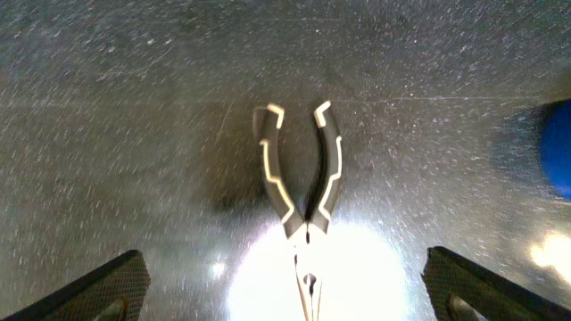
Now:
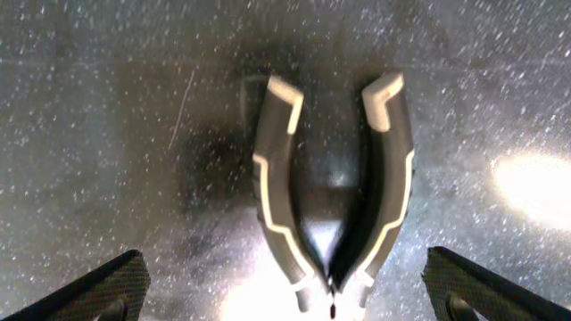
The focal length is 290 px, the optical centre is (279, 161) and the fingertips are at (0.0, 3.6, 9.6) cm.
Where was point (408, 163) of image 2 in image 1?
[337, 142]
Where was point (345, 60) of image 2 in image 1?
[304, 98]
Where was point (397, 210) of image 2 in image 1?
[336, 167]
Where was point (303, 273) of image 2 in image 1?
[288, 208]
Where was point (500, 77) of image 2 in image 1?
[382, 105]
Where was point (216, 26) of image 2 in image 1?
[242, 84]
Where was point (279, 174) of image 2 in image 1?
[274, 148]
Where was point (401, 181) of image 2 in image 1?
[335, 152]
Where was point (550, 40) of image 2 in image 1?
[401, 88]
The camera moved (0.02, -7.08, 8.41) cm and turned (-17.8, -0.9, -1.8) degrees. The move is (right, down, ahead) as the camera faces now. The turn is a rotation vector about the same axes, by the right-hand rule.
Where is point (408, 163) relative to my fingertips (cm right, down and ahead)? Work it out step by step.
Match in image 1: (337, 142)
Lens distortion: small
With the camera's turn undone = (337, 142) rotated by (17.8, 0.9, 1.8) degrees = (348, 48)
Parallax in y = 48 - 163 = -115 px
Pixels from centre = 48 - 161 = -113 px
Depth = (focal length * move down - pixels from centre * move ahead) / parallax = (290 * (-7.08) - (-113) * 8.41) / (-115) = (-2053.2 - (-950.33)) / (-115) = -1102.87 / (-115) = 9.6 cm
Right of the camera = (x - centre x) * depth / focal length = (408 - 279) * 9.6 / 290 = 4.3 cm
Down from the camera = (y - centre y) * depth / focal length = (163 - 161) * 9.6 / 290 = 0.1 cm
Offset = (right, down, depth) - fingertips = (4.3, 0.1, 9.6) - (0.0, 3.6, 9.6) = (4.3, -3.5, 0.0) cm
Between the fingers? no
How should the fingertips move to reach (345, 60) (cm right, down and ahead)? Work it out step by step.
Match in image 1: (304, 98)
Lens distortion: small
With the camera's turn undone = (304, 98) rotated by (17.8, 0.9, 1.8) degrees = (316, -6)
Parallax in y = -6 - 60 = -66 px
Pixels from centre = -6 - 161 = -167 px
Depth = (focal length * move down - pixels from centre * move ahead) / parallax = (290 * (-7.08) - (-167) * 8.41) / (-66) = (-2053.2 - (-1404.47)) / (-66) = -648.73 / (-66) = 9.8 cm
Right of the camera = (x - centre x) * depth / focal length = (345 - 279) * 9.8 / 290 = 2.2 cm
Down from the camera = (y - centre y) * depth / focal length = (60 - 161) * 9.8 / 290 = -3.4 cm
Offset = (right, down, depth) - fingertips = (2.2, -3.4, 9.8) - (0.0, 3.6, 9.6) = (2.2, -7.0, 0.2) cm
Between the fingers? no
